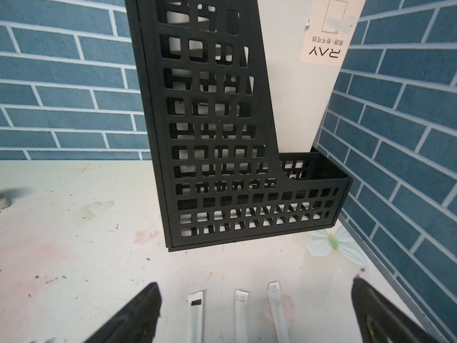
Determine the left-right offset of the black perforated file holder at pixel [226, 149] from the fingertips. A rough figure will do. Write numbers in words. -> left thirty millimetres
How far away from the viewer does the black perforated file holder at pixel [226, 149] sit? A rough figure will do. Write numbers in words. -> two hundred nineteen millimetres
